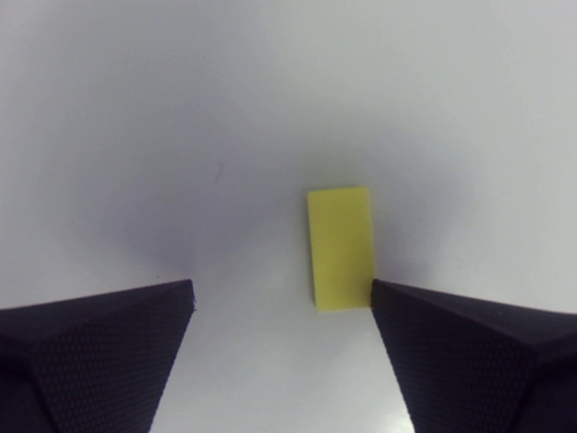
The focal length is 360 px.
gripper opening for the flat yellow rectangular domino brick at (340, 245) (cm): 2.1
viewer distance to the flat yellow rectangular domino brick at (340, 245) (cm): 11.7
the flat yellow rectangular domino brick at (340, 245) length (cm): 4.2
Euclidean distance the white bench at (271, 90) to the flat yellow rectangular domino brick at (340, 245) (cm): 6.3
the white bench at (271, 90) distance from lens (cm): 13.0
